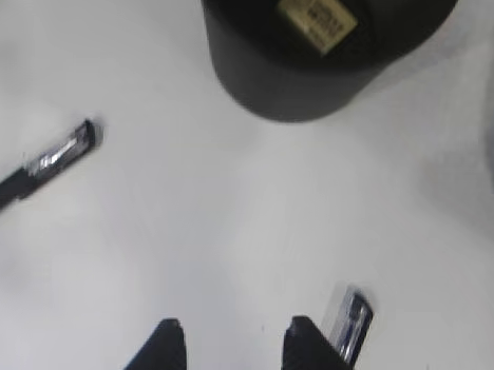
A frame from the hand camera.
In the left-right direction, the small yellowish eraser at (x=317, y=17) is displaced from the claw by 41 millimetres to the right.
The axial distance from the jaws to the small yellowish eraser at (x=317, y=17) is 151 millimetres.
To line the gripper up with the small yellowish eraser at (x=317, y=17) in its own frame, it must move 62 millimetres up.
